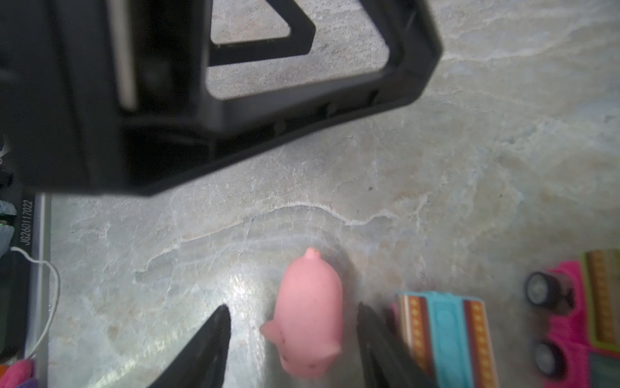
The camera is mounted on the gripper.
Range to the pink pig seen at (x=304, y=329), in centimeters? 8.7 centimeters.
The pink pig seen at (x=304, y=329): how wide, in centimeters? 3.0 centimeters.
